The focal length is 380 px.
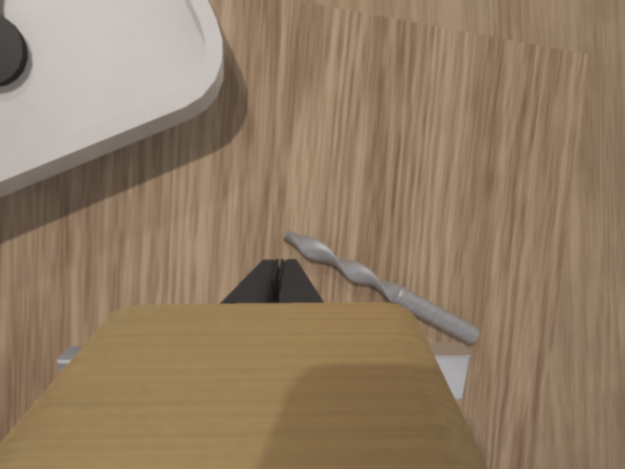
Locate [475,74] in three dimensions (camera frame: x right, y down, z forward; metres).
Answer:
(0.075, -0.074, 0.177)

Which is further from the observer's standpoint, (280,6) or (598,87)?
(598,87)

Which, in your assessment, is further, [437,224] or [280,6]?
[437,224]

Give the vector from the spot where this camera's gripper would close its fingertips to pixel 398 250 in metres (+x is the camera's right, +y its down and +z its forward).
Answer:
(0.052, -0.008, 0.032)

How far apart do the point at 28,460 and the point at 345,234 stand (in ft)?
0.45

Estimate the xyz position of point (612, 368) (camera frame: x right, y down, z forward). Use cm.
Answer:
(16.5, 7.4, 21.0)

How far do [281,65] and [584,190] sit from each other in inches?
6.42

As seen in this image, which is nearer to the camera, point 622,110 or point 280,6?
point 280,6

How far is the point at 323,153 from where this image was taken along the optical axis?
166 mm

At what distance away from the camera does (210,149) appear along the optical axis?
157 mm

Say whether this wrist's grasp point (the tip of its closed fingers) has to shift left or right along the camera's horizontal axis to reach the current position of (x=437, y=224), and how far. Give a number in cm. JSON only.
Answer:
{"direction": "right", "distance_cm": 7.1}

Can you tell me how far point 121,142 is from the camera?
142 millimetres

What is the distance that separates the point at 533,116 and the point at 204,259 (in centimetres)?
16.8

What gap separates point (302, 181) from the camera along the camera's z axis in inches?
6.52

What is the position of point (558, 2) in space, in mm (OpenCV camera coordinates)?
(117, -111, 183)

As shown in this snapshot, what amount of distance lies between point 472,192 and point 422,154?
0.103ft

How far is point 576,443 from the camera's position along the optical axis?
210mm

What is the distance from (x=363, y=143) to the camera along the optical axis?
0.17 m

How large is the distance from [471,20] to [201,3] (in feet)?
0.39

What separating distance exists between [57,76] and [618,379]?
12.02 inches

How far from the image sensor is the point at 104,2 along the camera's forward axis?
14.1cm

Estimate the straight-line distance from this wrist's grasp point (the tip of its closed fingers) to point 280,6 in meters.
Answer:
0.11

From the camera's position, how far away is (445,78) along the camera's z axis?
17.4 centimetres

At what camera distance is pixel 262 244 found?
0.17 metres
